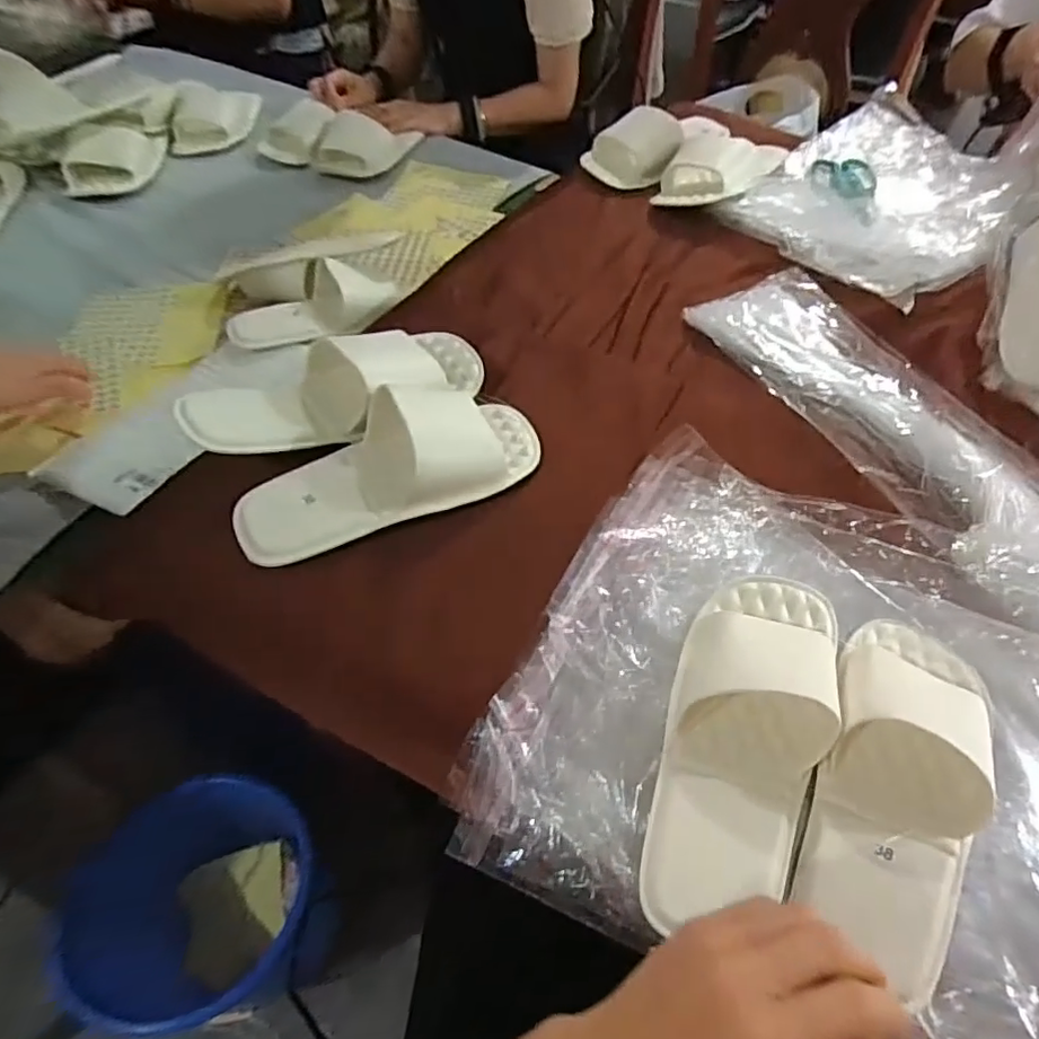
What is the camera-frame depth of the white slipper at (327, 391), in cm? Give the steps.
Edges: (194, 442), (467, 342)
Physical size across the line of sight ≈ 23.5 cm
Size in the image = √((467 − 194)² + (442 − 342)²) = 291 px
Focal length ≈ 640 px
Depth = focal length × physical size / size in the image = 640 × 23.5 / 291 = 51.7 cm
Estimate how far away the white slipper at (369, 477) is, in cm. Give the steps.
Edges: (233, 528), (532, 425)
Physical size across the line of sight ≈ 24.0 cm
Size in the image = √((532 − 233)² + (528 − 425)²) = 316 px
Depth = focal length × physical size / size in the image = 640 × 24.0 / 316 = 48.6 cm
